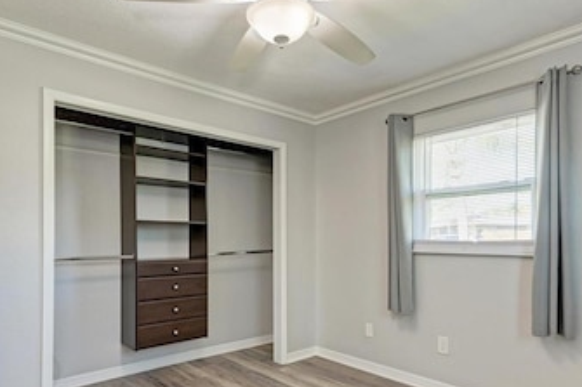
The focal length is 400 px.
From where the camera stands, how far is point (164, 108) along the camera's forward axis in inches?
125

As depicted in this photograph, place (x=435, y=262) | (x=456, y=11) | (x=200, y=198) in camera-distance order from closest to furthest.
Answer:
(x=456, y=11)
(x=435, y=262)
(x=200, y=198)

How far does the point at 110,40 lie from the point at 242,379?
8.88ft

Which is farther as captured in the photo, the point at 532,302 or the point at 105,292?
the point at 105,292

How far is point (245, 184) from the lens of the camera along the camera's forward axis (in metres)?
4.40

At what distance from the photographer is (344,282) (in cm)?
378

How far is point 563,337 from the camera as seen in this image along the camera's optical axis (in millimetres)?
2299

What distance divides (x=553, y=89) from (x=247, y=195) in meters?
2.90

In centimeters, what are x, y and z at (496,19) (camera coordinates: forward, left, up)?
(240, -119, 98)

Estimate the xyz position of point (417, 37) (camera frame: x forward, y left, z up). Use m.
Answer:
(2.61, -0.80, 0.96)

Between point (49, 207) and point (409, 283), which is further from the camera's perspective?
point (409, 283)

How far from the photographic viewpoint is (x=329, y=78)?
3271mm

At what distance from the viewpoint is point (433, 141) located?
323 cm

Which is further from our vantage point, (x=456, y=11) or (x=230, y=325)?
(x=230, y=325)

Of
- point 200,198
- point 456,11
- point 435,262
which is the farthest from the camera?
point 200,198

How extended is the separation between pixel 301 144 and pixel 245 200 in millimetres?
867

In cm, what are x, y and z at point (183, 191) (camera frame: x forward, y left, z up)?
(392, 104, -2)

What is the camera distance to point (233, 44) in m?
2.72

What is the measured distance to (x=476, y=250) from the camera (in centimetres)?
281

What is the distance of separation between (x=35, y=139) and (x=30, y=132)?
0.05 metres

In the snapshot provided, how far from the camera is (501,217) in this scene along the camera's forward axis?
8.97 ft

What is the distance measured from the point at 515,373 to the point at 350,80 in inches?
96.9

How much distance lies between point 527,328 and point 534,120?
136cm
